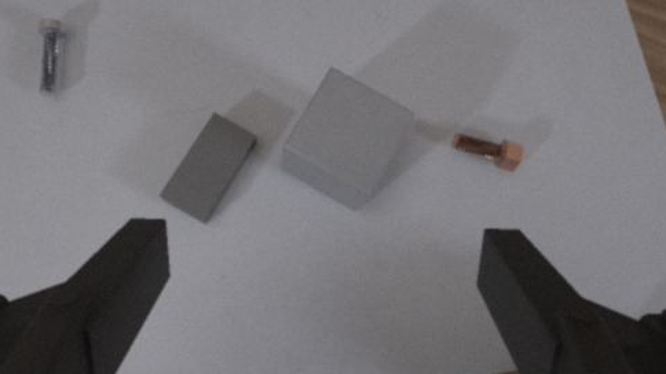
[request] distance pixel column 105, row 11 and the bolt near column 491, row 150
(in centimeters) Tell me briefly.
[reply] 18.8 cm or so.
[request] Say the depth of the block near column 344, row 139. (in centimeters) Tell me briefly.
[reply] Somewhere near 20.7 cm.
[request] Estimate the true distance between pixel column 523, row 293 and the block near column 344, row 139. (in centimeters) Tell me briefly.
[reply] ~11.6 cm
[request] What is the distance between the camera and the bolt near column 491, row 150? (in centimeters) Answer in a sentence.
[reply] That's 24.5 cm.
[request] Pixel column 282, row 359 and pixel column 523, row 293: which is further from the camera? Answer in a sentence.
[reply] Pixel column 282, row 359 is farther.
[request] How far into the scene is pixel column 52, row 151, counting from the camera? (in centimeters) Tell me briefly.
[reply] Depth: 22.9 cm.
